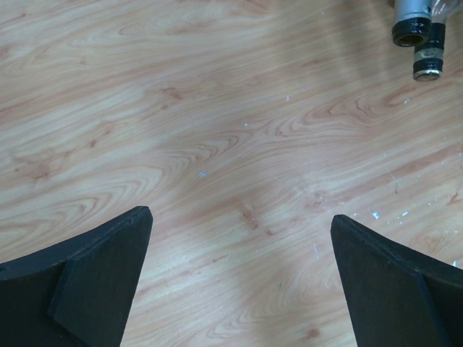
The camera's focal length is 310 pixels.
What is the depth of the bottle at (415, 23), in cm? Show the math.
Real span ≈ 2.7 cm
Opposite edges: (394, 22), (430, 24)
Span in the image = √((430 - 394)² + (24 - 22)²) = 36 px
Depth = focal length × real span / span in the image = 310 × 2.7 / 36 = 23.2 cm
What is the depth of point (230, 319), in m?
0.388
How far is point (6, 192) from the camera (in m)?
0.363
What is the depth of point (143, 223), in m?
0.141
